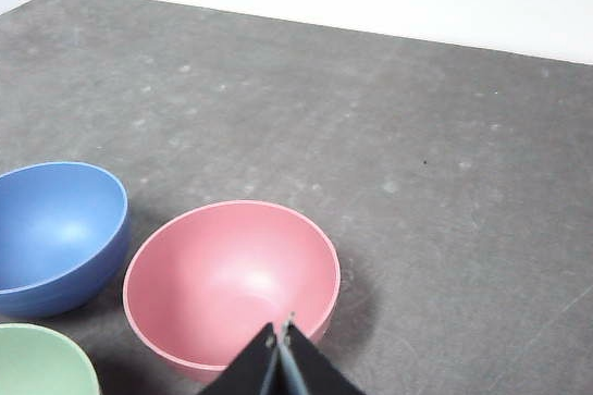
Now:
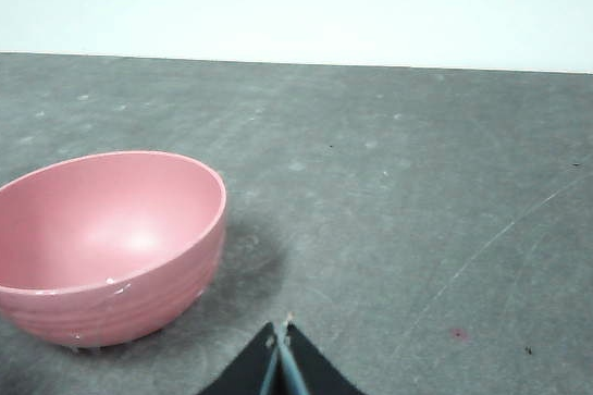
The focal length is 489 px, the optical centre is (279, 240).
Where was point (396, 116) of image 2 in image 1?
[493, 127]
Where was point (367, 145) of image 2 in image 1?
[461, 165]
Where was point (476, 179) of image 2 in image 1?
[565, 224]
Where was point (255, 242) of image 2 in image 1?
[350, 277]
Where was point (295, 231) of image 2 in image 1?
[387, 269]
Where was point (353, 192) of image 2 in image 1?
[443, 227]
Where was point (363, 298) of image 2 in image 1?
[445, 355]
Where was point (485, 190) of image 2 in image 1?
[573, 242]
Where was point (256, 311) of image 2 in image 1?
[351, 356]
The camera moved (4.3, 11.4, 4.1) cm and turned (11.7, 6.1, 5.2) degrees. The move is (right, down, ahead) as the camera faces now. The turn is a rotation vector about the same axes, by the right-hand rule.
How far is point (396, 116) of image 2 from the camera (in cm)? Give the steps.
Match in image 1: (493, 127)
Lens distortion: small
Corrected for the turn = (493, 127) rotated by (-11.7, -6.1, -5.2) degrees = (423, 216)
Parallax in y = 216 - 116 = 100 px
Pixels from centre = 216 - 240 = -24 px
Depth = (focal length * move down - pixels from centre * move ahead) / parallax = (489 * 11.4 - (-24) * 4.1) / 100 = (5574.6 - (-98.4)) / 100 = 5673 / 100 = 56.7 cm
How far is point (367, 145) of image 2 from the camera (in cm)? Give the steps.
Match in image 1: (461, 165)
Lens distortion: small
Corrected for the turn = (461, 165) rotated by (-11.7, -6.1, -5.2) degrees = (399, 253)
Parallax in y = 253 - 145 = 108 px
Pixels from centre = 253 - 240 = 13 px
Depth = (focal length * move down - pixels from centre * move ahead) / parallax = (489 * 11.4 - 13 * 4.1) / 108 = (5574.6 - 53.3) / 108 = 5521.3 / 108 = 51.1 cm
